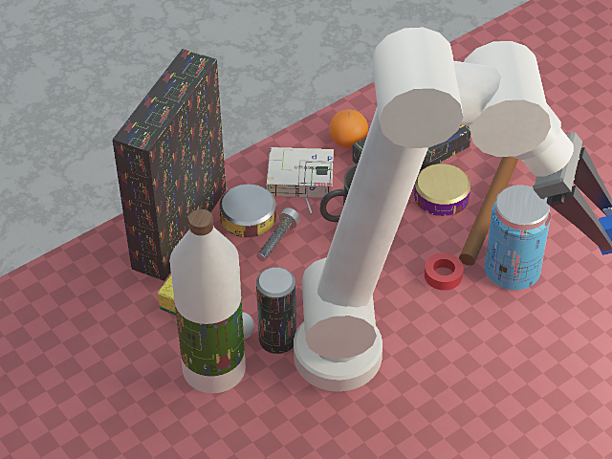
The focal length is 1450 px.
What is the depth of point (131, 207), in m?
2.03
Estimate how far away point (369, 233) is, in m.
1.78
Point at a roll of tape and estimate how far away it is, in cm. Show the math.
Location: (444, 263)
Opposite edges: (425, 271), (462, 271)
Size in the image = 462 - 425 = 37 px
True size: about 5.4 cm
Distance = focal length * true size / size in the image = 1450 * 5.4 / 37 = 211.6 cm
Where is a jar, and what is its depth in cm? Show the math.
Location: (516, 238)
Opposite edges: (488, 233), (545, 241)
Size in the image = sqrt((545 - 488)^2 + (241 - 233)^2) = 58 px
True size: about 8.0 cm
Distance = focal length * true size / size in the image = 1450 * 8.0 / 58 = 200.0 cm
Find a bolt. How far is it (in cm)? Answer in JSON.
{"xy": [286, 223], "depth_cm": 217.0}
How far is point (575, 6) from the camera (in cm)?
253.4
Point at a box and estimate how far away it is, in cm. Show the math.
Location: (300, 172)
Opposite edges: (268, 171), (332, 173)
Size in the image = sqrt((332 - 268)^2 + (173 - 171)^2) = 64 px
True size: about 9.9 cm
Distance = focal length * true size / size in the image = 1450 * 9.9 / 64 = 224.3 cm
